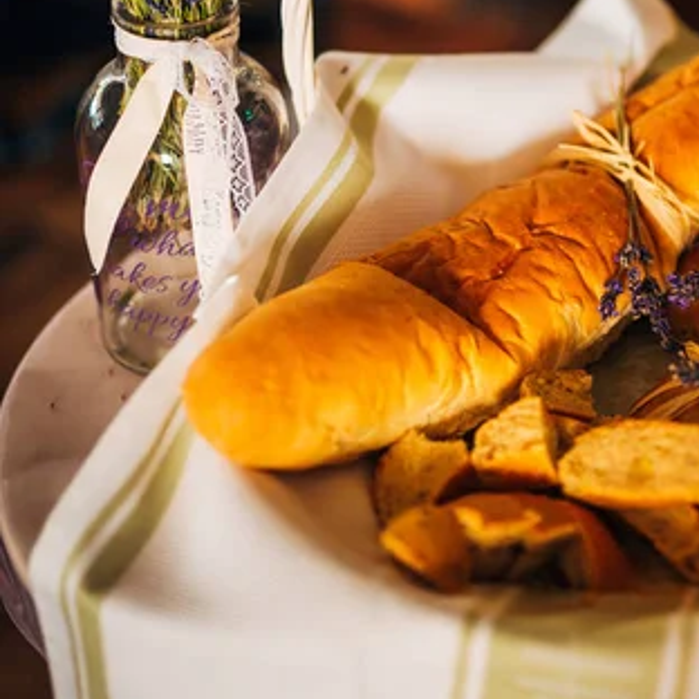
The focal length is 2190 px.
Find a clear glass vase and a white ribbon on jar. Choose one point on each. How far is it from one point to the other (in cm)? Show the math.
Clear glass vase: pixel (162, 196), depth ~ 85.7 cm
White ribbon on jar: pixel (200, 146), depth ~ 82.5 cm
Gap in the image plane ~ 2.6 cm
Depth gap = 85.7 - 82.5 = 3.2 cm
Distance = sqrt(gap in the image plane**2 + depth gap**2) = sqrt(2.6**2 + 3.2**2) = 4.1 cm
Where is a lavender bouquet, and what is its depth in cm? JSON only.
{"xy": [157, 5], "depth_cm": 81.7}
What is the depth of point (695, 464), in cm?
73.4
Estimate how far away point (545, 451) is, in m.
0.740
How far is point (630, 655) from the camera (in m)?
0.683
